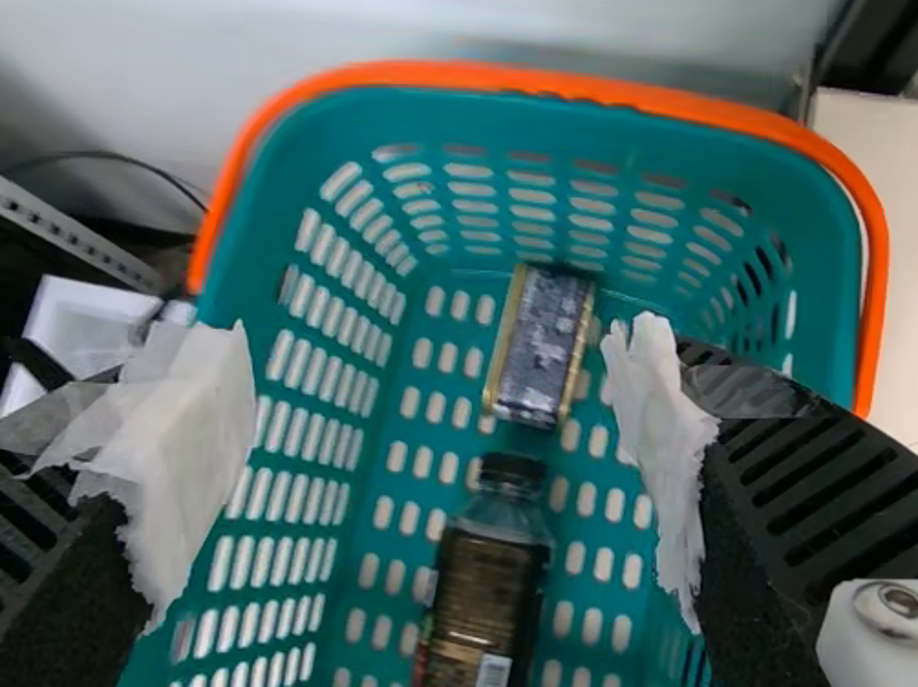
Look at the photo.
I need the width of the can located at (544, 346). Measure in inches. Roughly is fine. 2 in wide.
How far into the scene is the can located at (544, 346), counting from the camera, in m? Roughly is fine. 0.43 m, roughly.
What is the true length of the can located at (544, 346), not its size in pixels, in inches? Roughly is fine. 4 in end to end.
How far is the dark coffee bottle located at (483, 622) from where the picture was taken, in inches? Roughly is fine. Close to 15 in.
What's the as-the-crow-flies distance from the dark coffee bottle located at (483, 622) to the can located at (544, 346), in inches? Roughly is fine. Roughly 6 in in a straight line.
